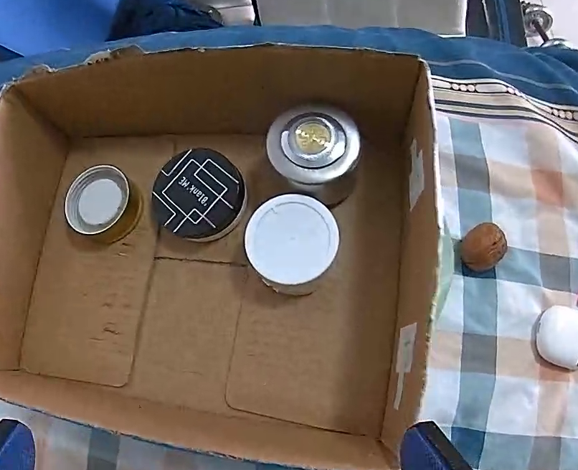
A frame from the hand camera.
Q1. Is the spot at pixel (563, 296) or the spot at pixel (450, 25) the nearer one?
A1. spot at pixel (563, 296)

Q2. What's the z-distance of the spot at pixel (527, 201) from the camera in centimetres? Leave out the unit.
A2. 32.6

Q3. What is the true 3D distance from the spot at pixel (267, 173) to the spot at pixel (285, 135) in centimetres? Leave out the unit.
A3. 5.7

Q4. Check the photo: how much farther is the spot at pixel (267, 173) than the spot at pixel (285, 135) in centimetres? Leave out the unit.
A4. 5.1

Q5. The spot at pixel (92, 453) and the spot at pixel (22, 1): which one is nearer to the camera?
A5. spot at pixel (92, 453)

